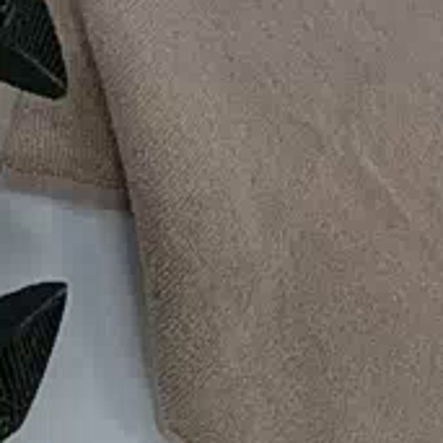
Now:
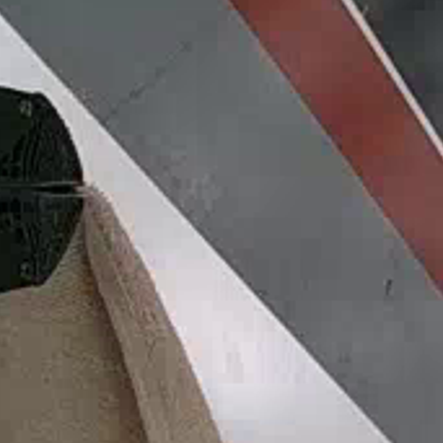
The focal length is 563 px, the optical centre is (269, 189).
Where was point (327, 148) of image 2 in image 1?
out of view
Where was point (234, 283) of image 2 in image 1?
out of view
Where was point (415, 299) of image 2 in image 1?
out of view
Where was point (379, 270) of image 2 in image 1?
out of view
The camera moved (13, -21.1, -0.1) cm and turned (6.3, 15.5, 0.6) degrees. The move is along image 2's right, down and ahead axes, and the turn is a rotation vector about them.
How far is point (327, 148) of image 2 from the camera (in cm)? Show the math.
Match in image 1: out of view, so can't triangulate
Depth: about 230.4 cm
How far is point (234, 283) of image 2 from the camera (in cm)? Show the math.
Match in image 1: out of view, so can't triangulate
Depth: about 53.0 cm
